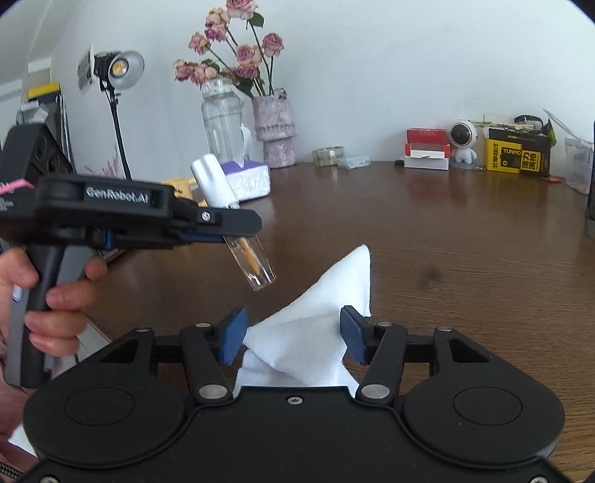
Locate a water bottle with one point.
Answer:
[221,118]

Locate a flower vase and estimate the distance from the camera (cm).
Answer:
(275,134), 79.5 cm

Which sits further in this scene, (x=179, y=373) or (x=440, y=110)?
(x=440, y=110)

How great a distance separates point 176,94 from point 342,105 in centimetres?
78.6

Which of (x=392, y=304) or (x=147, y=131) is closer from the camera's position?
(x=392, y=304)

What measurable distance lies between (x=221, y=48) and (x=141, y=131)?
789 mm

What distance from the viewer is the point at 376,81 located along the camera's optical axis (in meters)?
0.68

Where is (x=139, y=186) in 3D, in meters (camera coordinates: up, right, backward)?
(0.029, -0.079, -0.124)

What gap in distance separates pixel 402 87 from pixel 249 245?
72.2 cm

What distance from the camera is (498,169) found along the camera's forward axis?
1.815 ft

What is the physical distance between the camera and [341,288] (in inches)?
5.94

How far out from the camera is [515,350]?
0.449ft

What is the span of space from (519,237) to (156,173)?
1532 millimetres

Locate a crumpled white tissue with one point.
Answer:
(316, 334)

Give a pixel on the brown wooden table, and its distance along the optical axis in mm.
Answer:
(464, 260), 249 mm

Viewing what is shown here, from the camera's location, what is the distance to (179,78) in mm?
734

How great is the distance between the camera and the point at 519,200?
37.2 centimetres

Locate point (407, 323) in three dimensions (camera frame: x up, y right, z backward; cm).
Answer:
(-6.0, 8.7, -19.2)

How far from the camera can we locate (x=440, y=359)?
6.5cm

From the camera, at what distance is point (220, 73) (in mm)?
709

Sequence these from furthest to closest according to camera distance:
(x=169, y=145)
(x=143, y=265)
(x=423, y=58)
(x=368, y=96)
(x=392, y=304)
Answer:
1. (x=169, y=145)
2. (x=368, y=96)
3. (x=423, y=58)
4. (x=143, y=265)
5. (x=392, y=304)
